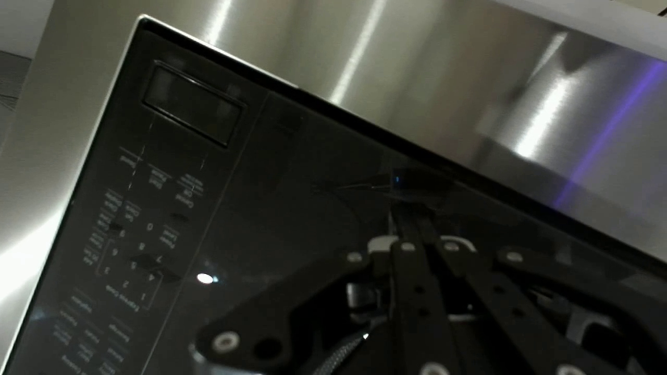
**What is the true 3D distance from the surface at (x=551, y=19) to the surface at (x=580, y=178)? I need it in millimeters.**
77 mm

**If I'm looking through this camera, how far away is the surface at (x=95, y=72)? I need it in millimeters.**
244 mm

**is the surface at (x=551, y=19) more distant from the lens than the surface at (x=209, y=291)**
no

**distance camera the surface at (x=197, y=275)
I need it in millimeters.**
227 mm

